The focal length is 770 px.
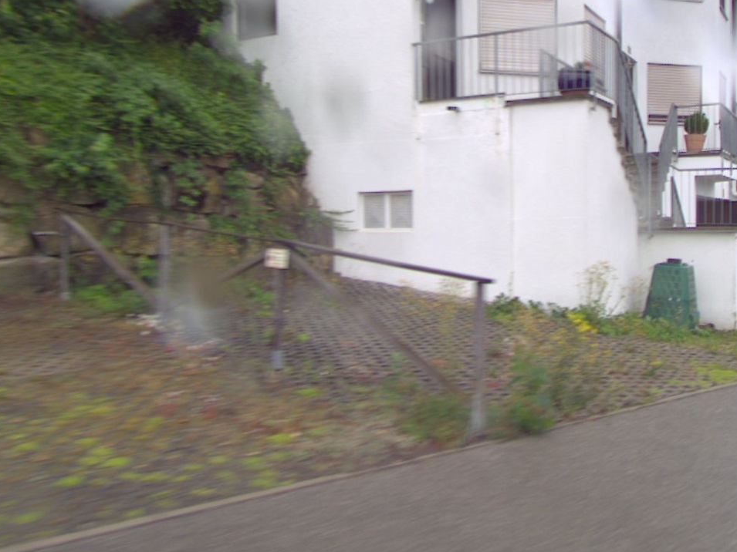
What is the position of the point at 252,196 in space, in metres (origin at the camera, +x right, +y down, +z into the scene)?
(-1.66, -1.12, 11.21)

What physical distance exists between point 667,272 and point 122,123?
8.08 metres

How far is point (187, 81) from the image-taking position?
1153 centimetres

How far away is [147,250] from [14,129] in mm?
2032

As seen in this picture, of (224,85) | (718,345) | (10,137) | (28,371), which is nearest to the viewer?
(28,371)

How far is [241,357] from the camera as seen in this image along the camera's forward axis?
684cm

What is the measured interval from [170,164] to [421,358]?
480 centimetres

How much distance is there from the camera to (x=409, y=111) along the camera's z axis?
11.3 m

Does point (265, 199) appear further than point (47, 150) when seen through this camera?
Yes

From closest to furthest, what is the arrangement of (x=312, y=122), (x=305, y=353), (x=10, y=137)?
(x=305, y=353) → (x=10, y=137) → (x=312, y=122)

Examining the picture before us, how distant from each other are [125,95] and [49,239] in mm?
1946

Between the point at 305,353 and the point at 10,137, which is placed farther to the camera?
the point at 10,137

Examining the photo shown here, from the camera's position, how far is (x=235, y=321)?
8.40 meters

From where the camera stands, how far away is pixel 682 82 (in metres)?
17.1

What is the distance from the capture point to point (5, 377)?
5.93 m

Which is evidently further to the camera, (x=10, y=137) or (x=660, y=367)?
(x=10, y=137)

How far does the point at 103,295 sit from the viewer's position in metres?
9.04

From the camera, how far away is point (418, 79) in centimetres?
1109

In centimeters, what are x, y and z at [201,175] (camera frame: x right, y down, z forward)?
(-218, -128, 1023)

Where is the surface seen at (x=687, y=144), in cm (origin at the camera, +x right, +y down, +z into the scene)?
(735, -291, 1712)

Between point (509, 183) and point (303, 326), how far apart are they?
3919mm

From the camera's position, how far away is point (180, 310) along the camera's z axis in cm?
879

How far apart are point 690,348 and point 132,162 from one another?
23.7 feet
